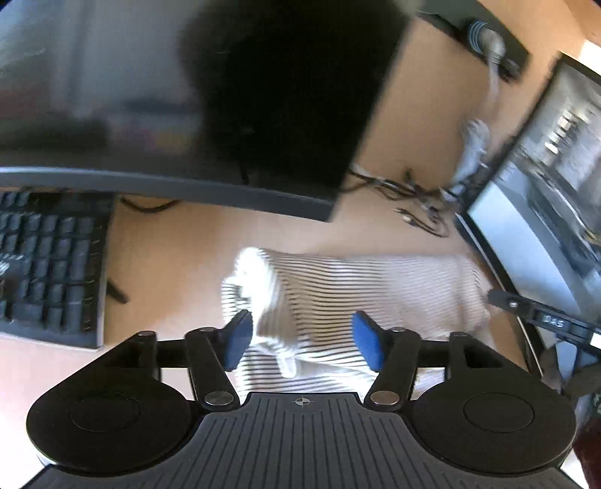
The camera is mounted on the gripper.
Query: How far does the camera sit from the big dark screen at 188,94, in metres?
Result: 0.130 metres
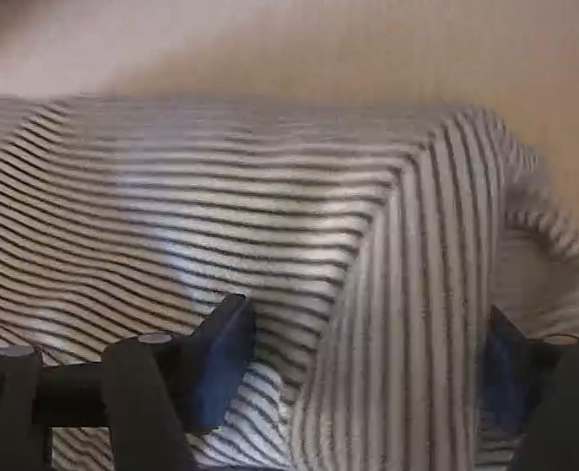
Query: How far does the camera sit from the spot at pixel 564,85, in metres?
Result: 0.236 metres
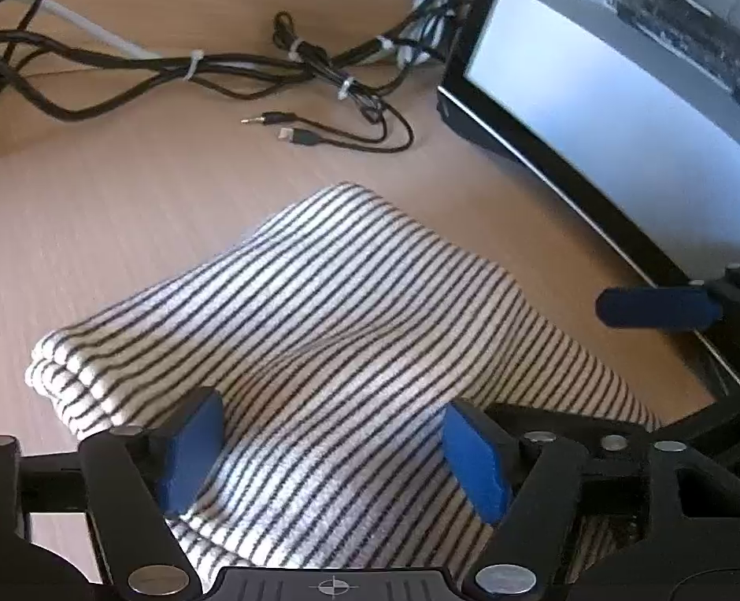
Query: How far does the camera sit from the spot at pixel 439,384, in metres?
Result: 0.159 metres
